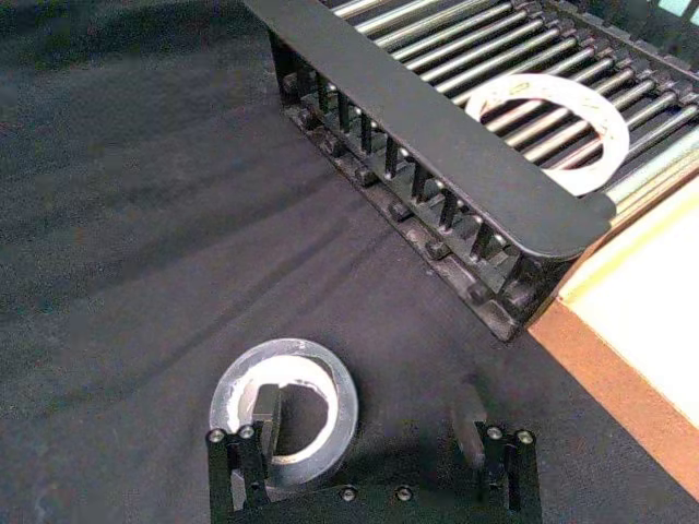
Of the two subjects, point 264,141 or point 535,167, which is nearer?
point 535,167

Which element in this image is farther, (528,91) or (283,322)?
(528,91)

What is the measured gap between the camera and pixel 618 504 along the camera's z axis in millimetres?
167

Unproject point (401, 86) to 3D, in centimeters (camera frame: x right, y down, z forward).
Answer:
(2.0, -7.4, 17.3)

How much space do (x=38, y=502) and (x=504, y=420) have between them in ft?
0.66

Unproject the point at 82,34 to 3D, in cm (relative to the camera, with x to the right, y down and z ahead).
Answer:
(-23.8, -20.7, 37.5)

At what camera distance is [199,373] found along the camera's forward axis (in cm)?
20.5

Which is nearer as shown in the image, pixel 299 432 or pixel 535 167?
pixel 535 167

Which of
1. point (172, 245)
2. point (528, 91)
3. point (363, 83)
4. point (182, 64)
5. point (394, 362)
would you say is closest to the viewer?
point (363, 83)

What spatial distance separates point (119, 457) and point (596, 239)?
20.7 centimetres

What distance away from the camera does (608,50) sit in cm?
30.6

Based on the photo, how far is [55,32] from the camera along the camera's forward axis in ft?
1.25

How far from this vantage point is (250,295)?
0.742 ft

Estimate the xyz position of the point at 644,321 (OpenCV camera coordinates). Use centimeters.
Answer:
(14.0, 2.5, 20.4)

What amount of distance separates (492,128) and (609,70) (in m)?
0.11

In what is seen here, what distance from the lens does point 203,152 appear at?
0.29m

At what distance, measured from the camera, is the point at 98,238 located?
0.25 meters

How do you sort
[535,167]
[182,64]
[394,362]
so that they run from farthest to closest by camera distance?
[182,64] > [394,362] > [535,167]

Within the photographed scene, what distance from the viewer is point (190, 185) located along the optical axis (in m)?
0.27

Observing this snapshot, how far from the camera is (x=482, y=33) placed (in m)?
0.32

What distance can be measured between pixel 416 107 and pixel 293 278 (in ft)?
0.36

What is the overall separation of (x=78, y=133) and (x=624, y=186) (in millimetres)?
338

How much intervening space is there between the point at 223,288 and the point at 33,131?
0.21 metres
